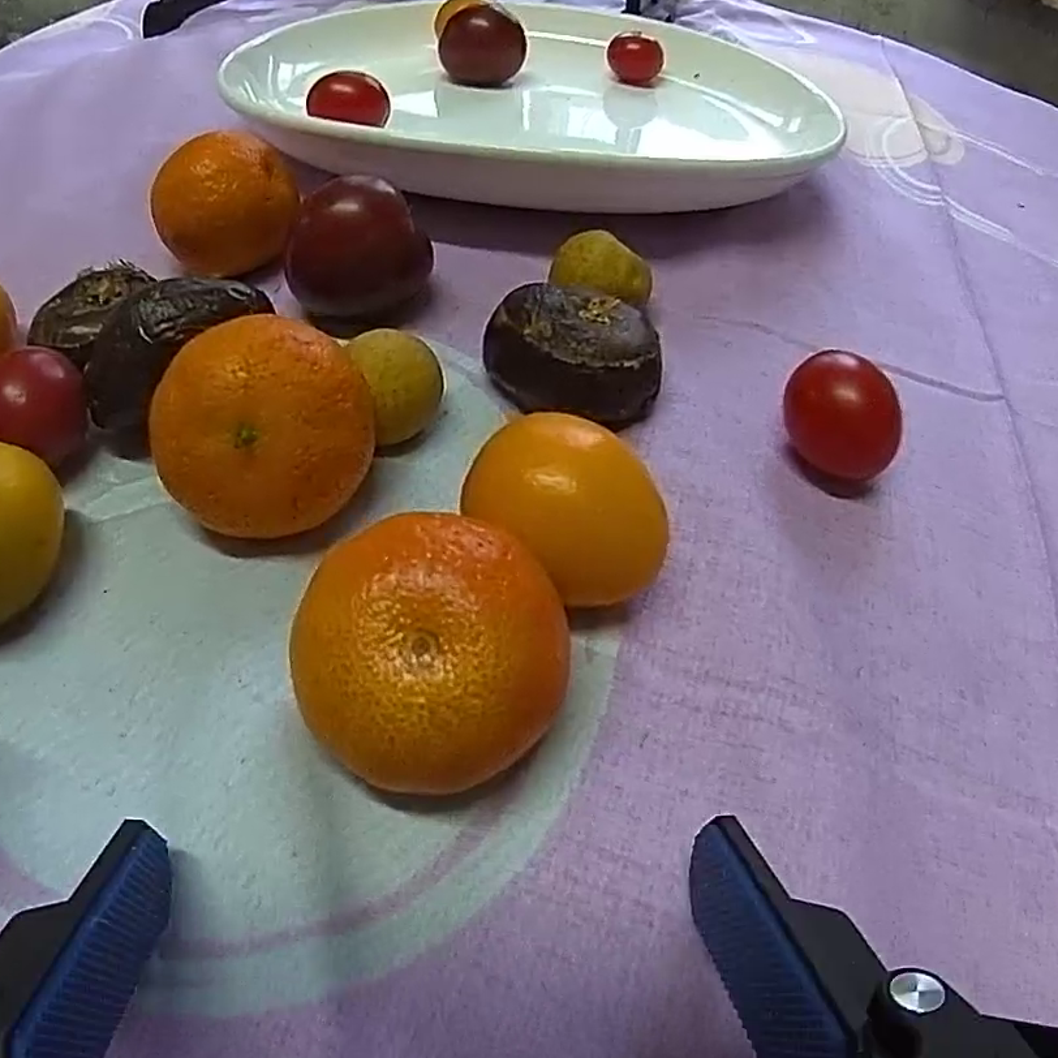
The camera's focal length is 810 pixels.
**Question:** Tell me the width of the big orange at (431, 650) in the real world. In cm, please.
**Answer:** approx. 4.1 centimeters

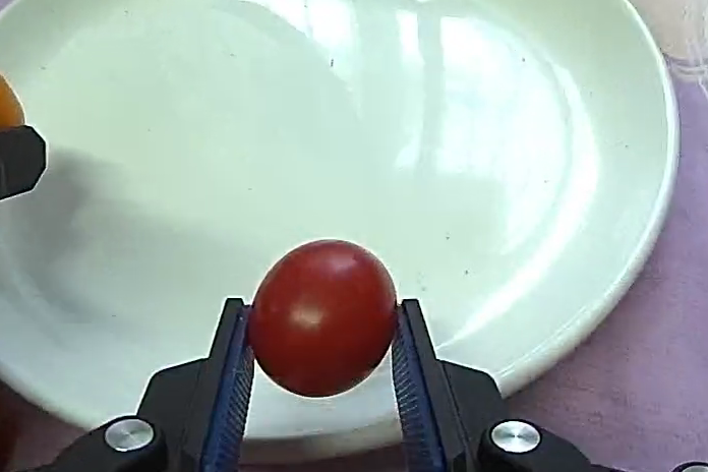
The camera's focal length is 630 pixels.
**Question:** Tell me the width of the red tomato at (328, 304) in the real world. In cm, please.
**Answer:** approx. 2.5 centimeters

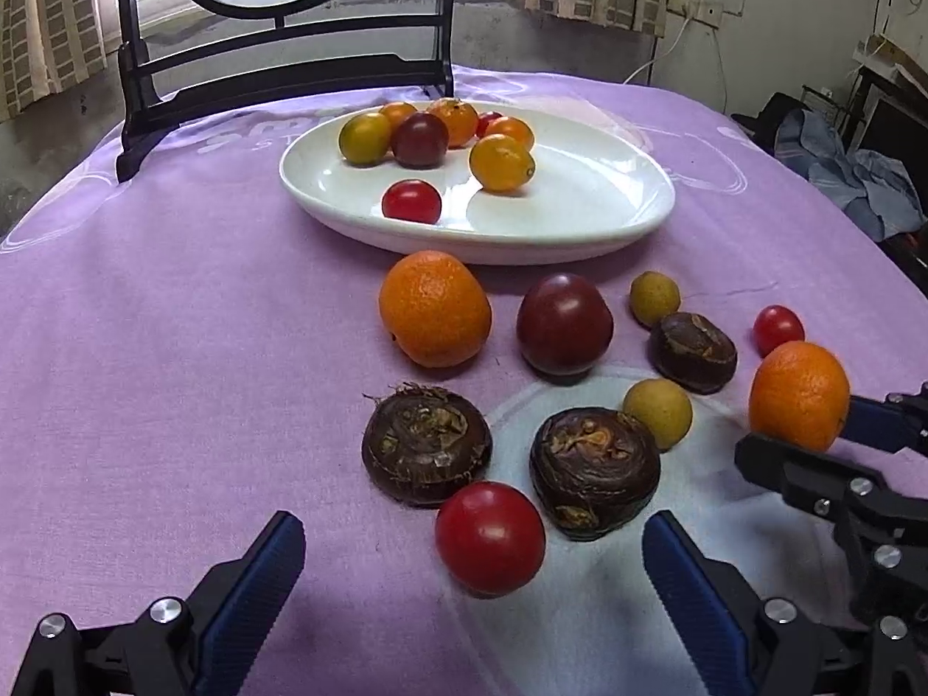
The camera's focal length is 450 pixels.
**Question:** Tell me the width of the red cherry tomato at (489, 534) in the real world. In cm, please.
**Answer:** approx. 2.9 centimeters

